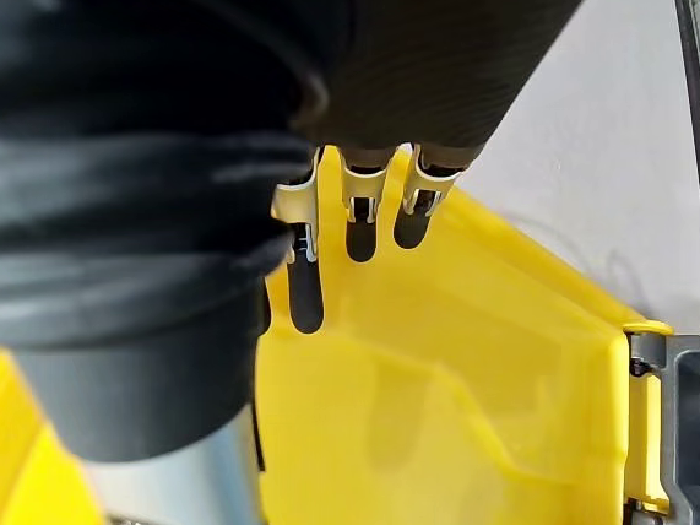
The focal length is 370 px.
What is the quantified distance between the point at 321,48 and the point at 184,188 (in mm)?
30

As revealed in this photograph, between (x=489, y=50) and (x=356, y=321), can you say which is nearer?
(x=489, y=50)

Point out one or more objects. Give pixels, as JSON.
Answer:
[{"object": "yellow lid", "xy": [444, 393]}]

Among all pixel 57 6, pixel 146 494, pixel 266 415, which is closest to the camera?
pixel 57 6

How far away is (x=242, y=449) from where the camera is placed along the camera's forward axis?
0.225 ft

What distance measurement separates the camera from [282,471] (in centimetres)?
17.1

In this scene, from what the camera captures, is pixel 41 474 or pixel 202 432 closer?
pixel 202 432

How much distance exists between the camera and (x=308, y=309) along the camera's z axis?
0.494 feet

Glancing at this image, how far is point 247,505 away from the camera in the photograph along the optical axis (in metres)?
0.071

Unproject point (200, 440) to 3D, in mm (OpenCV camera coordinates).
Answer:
(-25, 30, 61)

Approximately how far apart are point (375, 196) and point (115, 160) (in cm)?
10.9

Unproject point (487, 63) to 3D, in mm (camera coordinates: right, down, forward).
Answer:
(26, -37, 72)

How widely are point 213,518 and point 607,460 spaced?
32.1 cm

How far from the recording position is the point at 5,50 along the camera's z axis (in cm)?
3.5

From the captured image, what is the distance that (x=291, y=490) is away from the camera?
0.567ft

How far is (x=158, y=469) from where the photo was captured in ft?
0.192

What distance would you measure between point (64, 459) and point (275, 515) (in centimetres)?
9.0

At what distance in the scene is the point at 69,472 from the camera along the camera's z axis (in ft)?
0.406
